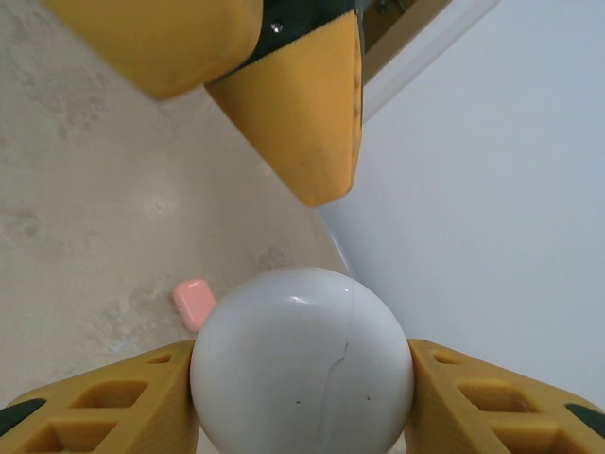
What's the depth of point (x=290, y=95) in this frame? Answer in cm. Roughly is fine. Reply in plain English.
Point (x=290, y=95) appears at a camera distance of 11 cm.
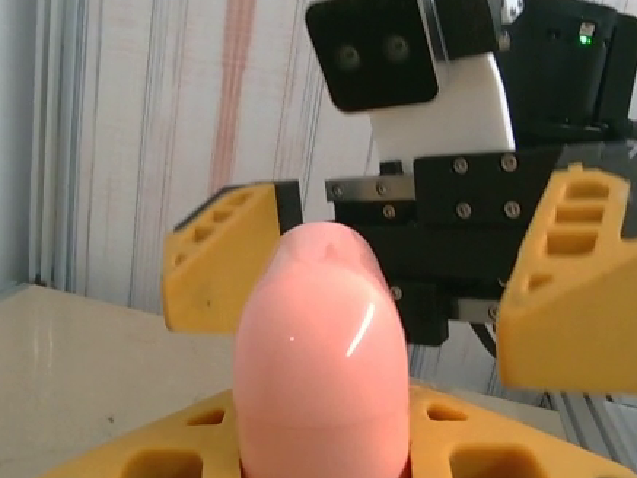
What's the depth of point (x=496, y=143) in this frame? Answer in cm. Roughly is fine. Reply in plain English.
Point (x=496, y=143) appears at a camera distance of 18 cm.
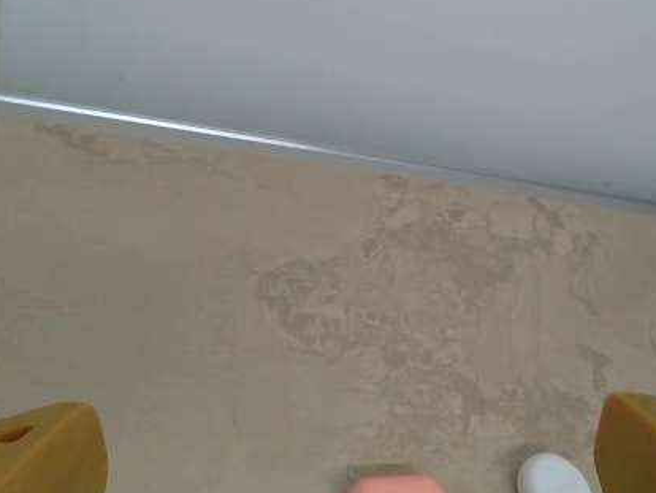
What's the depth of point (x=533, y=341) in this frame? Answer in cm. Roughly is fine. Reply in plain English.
Point (x=533, y=341) appears at a camera distance of 50 cm.
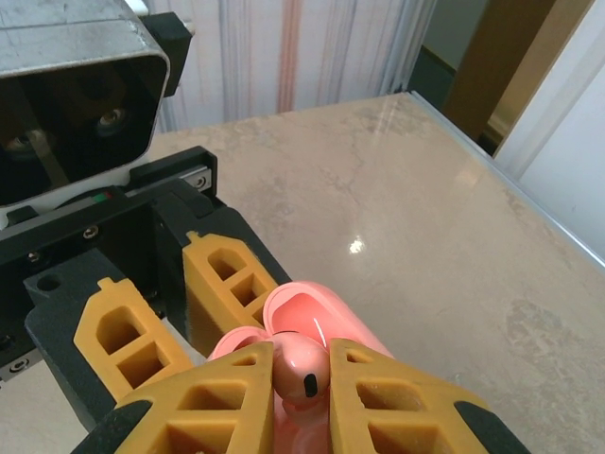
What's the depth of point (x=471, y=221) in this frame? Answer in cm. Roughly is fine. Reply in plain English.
Point (x=471, y=221) appears at a camera distance of 53 cm.
